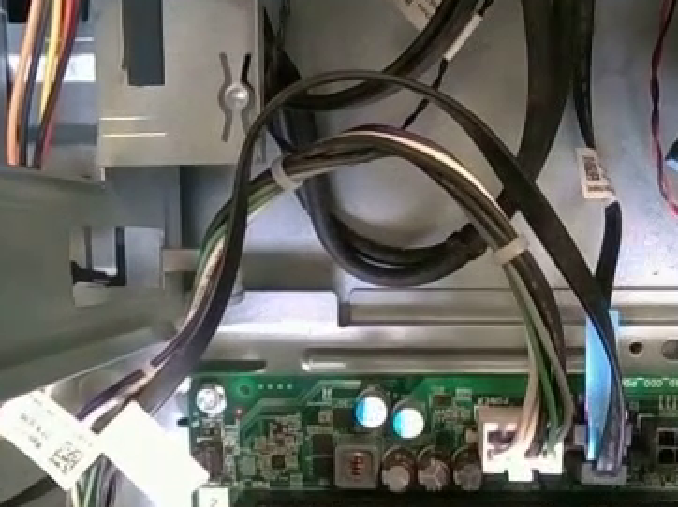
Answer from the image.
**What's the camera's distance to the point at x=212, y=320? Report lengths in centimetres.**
15.6 cm.

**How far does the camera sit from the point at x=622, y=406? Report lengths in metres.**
0.164 m.

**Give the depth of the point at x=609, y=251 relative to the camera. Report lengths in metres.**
0.184 m.

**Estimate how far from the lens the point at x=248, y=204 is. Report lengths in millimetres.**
161 mm.

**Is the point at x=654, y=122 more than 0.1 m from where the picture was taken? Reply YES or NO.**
YES.

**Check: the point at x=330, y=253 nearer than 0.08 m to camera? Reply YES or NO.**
NO.

